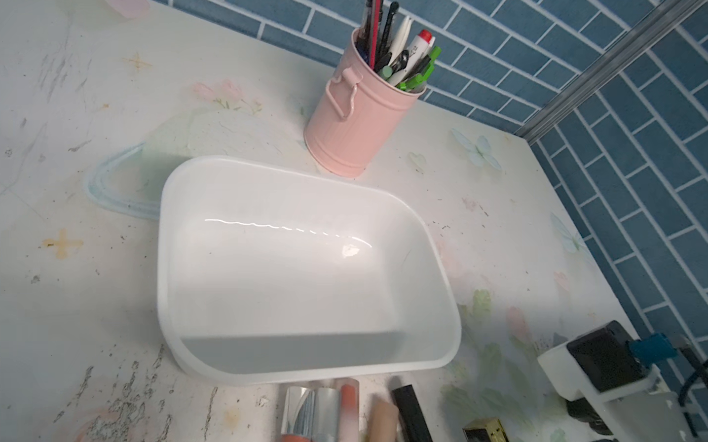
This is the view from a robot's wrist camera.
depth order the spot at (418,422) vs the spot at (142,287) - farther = the spot at (418,422)
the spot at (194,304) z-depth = 24.1 cm
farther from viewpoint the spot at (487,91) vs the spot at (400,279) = the spot at (487,91)
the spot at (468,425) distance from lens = 32.4 cm
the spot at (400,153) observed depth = 52.8 cm
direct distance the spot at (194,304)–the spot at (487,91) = 69.5 cm
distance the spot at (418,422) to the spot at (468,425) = 7.6 cm
